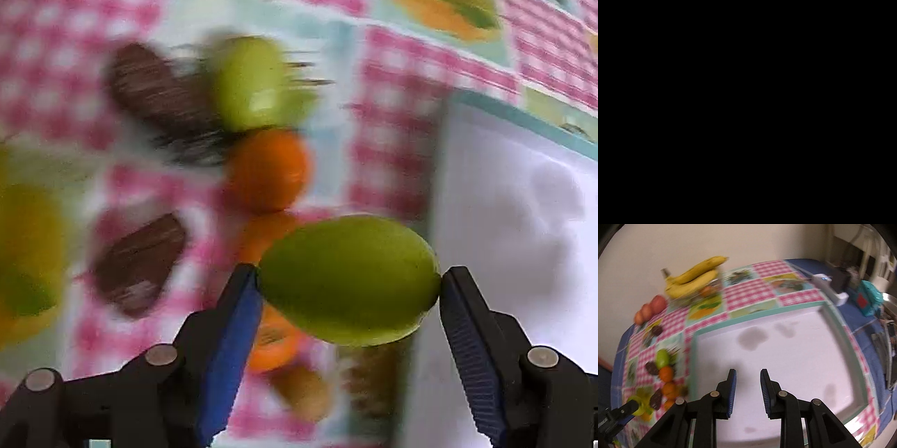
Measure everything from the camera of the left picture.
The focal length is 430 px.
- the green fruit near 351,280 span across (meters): 0.048
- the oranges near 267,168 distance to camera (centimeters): 18.2
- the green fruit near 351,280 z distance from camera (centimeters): 10.3
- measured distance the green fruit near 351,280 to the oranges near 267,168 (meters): 0.090
